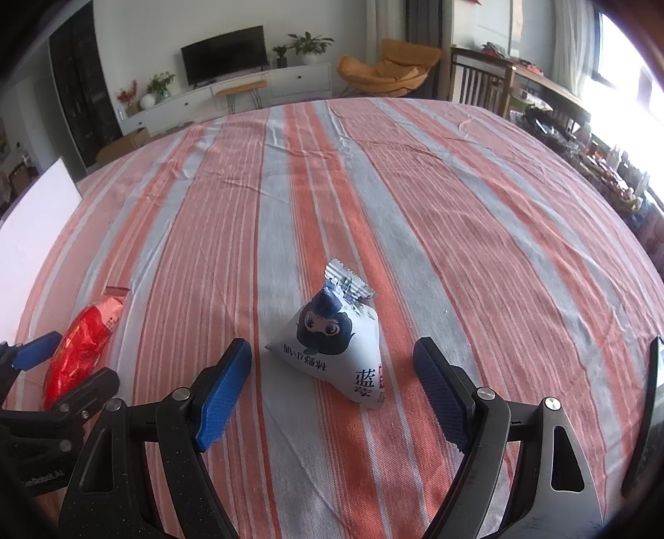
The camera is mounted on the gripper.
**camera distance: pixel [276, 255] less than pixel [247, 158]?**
yes

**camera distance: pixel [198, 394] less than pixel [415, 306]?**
yes

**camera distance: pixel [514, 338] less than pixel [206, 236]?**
yes

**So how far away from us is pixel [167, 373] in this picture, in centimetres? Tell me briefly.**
11.2 centimetres.

